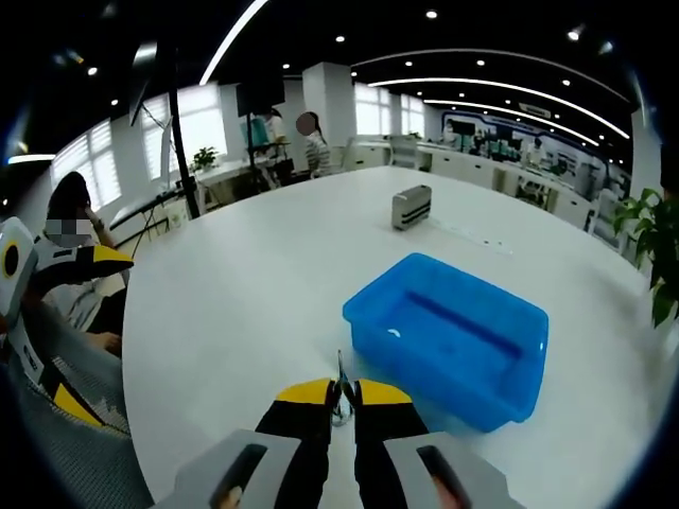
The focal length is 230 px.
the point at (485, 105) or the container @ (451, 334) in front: the container @ (451, 334)
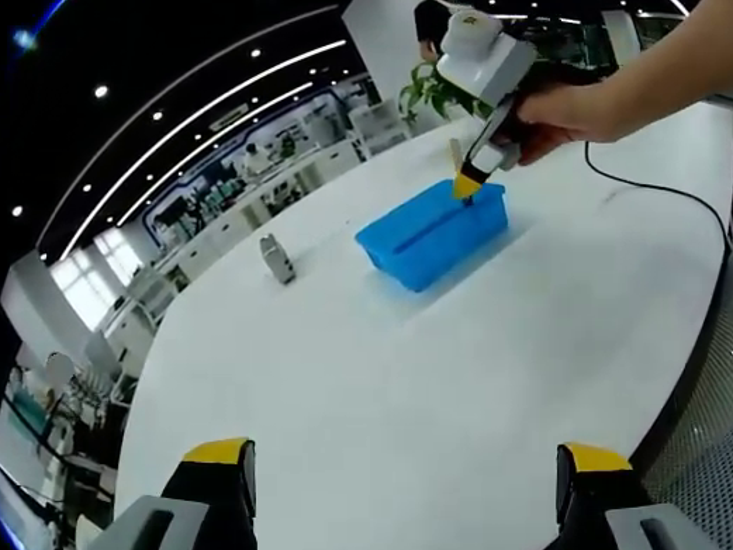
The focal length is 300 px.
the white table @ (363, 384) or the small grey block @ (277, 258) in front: the white table
